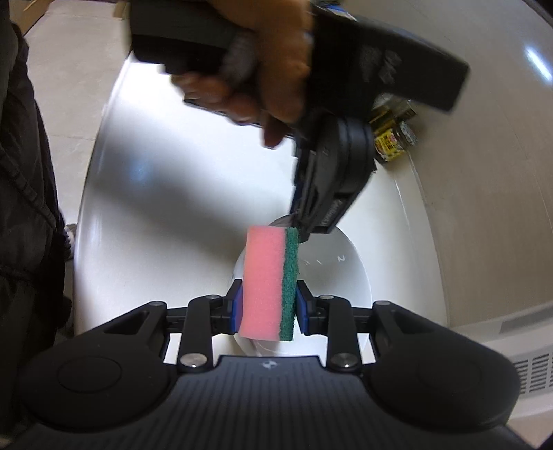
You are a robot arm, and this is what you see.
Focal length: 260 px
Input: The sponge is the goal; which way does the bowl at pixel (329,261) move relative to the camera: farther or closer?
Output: Closer.
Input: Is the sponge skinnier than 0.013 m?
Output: No.
